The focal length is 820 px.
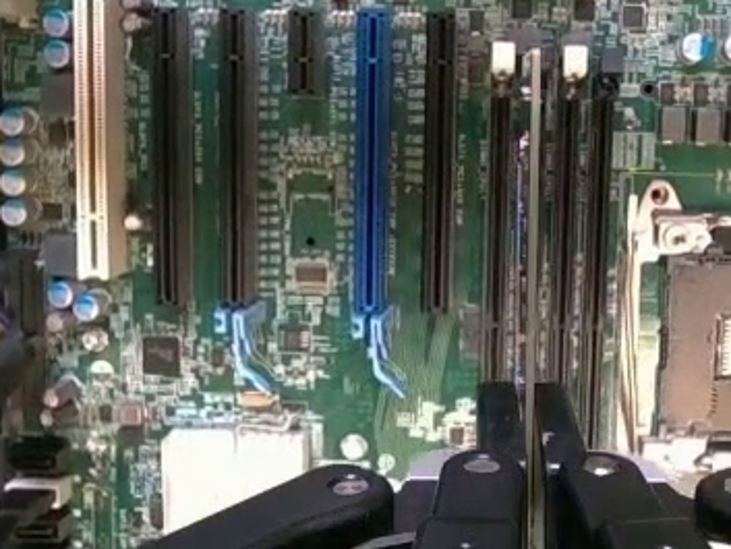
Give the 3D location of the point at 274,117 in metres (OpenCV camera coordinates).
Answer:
(-0.027, -0.048, 0.252)

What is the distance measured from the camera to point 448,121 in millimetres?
237

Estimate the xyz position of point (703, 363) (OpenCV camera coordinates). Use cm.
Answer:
(10.5, 2.8, 24.6)

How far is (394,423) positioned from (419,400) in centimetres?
1.1

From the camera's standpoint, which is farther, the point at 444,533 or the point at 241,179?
the point at 241,179

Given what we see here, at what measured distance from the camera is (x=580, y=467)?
0.12 metres

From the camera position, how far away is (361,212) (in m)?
0.24

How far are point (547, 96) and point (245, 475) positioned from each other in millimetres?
151

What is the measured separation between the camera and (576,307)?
249 millimetres

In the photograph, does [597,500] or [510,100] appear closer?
[597,500]

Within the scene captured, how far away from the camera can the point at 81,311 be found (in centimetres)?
26.0

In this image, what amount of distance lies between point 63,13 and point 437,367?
0.15m

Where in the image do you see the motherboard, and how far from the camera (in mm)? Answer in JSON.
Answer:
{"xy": [317, 237], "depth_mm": 257}

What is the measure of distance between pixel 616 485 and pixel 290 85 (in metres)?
0.16

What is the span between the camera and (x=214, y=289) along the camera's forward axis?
26.3cm

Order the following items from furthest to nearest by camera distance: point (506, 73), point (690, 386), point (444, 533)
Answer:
point (690, 386) > point (506, 73) > point (444, 533)

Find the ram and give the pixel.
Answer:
(533, 237)

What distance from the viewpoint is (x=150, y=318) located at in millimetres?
268

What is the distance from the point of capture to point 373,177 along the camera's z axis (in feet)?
0.80
